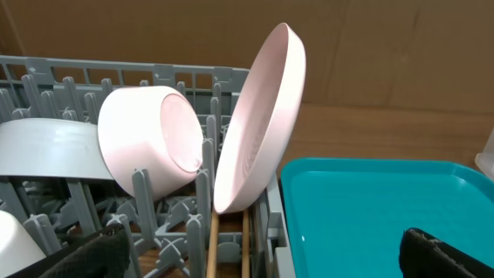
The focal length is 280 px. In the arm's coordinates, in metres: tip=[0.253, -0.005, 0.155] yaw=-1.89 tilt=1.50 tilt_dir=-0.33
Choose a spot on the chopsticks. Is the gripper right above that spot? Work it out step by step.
Chopsticks: at (211, 252)
Going straight down, the gripper lands: below the image
Gap right in the image ≈ -0.034 m
Gap up in the image ≈ 0.096 m
Image right, in the arm's axes = (cos(yaw), sin(yaw)) = (cos(-1.89), sin(-1.89)) = (-0.314, -0.949)
Image up, in the arm's axes = (-sin(yaw), cos(yaw)) = (0.949, -0.314)
Move = gap right · image right + gap up · image up = -0.034 · (-0.314, -0.949) + 0.096 · (0.949, -0.314) = (0.102, 0.002) m
New position = tip + move = (0.253, -0.005) + (0.102, 0.002) = (0.355, -0.003) m
Distance to move = √(0.102² + 0.002²) = 0.102 m
Lined up (within 0.02 m)? 0.102 ≥ 0.02, so no
